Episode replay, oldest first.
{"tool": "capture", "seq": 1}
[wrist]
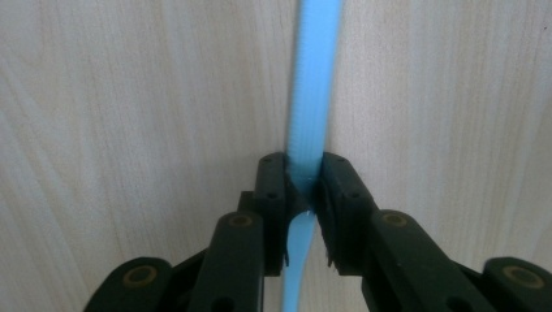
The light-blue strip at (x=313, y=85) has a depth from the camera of 8.6 centimetres.
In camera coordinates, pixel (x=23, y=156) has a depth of 10.9 centimetres.
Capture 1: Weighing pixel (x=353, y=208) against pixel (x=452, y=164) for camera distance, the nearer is pixel (x=353, y=208).
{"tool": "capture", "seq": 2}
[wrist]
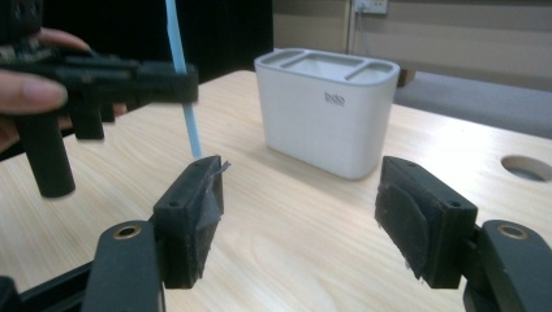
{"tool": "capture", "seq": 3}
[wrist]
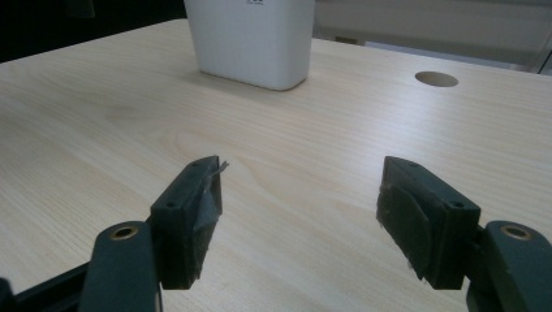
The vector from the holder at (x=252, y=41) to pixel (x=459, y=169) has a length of 22.8 centimetres.
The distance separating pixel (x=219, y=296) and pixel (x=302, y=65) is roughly 26.0 centimetres.
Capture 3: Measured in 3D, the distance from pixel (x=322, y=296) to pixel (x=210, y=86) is 27.2 centimetres.
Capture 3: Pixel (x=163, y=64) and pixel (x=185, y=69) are 4.2 centimetres apart.
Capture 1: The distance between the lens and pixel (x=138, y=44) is 9.7 centimetres.
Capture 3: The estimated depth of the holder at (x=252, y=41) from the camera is 30.0 centimetres.
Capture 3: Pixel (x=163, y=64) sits 40.1 centimetres from the camera.
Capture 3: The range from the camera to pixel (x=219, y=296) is 14.3 centimetres.
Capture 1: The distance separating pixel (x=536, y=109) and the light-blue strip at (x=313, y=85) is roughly 9.0 centimetres.
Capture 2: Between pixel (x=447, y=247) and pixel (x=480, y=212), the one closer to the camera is pixel (x=447, y=247).
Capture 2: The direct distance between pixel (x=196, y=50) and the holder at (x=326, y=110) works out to 86.4 centimetres.
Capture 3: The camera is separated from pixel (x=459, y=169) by 21.5 centimetres.
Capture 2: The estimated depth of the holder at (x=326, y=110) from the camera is 27.9 centimetres.
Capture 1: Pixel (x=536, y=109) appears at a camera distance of 10.7 centimetres.
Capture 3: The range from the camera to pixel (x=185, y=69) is 38.5 centimetres.
